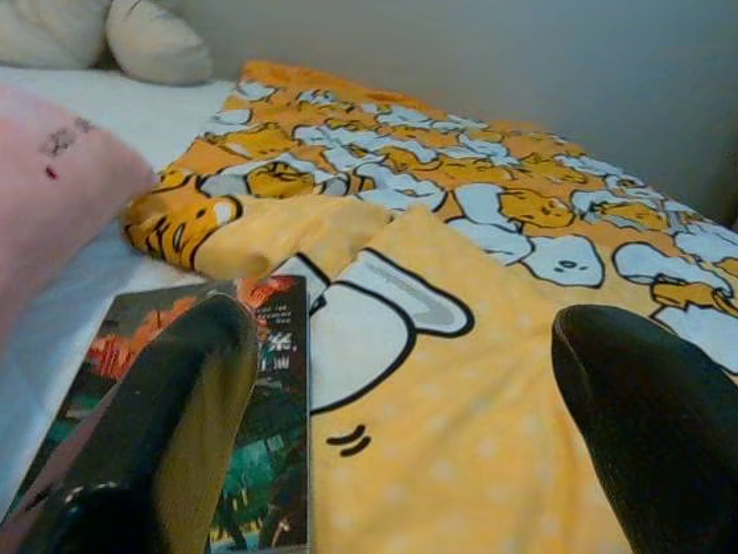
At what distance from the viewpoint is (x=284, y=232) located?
0.434 m

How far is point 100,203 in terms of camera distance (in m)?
0.398

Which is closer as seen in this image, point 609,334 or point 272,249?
point 609,334

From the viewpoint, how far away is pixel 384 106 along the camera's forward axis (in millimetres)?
1150

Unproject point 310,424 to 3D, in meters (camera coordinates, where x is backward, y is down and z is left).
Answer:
(-0.292, 0.079, 0.031)

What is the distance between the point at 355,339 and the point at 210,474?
26.5 centimetres

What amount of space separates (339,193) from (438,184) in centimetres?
16.8

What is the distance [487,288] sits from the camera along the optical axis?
1.291 ft

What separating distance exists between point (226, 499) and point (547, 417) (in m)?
0.170

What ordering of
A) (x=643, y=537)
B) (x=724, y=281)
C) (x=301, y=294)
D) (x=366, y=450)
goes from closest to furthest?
(x=643, y=537)
(x=366, y=450)
(x=301, y=294)
(x=724, y=281)

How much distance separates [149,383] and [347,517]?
0.688 feet

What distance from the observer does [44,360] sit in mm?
330

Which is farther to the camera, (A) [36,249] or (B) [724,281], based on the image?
(B) [724,281]

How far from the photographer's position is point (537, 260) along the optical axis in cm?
56.0

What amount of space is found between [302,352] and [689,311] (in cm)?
39.0

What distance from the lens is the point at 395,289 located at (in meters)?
0.386

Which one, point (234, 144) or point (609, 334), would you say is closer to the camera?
point (609, 334)

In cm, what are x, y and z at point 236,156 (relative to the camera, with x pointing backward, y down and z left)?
(-72.1, -16.1, 17.6)

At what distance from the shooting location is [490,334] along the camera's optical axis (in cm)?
34.9

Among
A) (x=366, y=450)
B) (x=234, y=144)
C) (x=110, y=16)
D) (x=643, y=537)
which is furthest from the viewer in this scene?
(x=110, y=16)

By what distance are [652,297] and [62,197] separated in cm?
51.3

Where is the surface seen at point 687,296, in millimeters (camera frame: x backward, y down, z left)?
(-545, 19, -318)

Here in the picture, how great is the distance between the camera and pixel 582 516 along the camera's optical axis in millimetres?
256
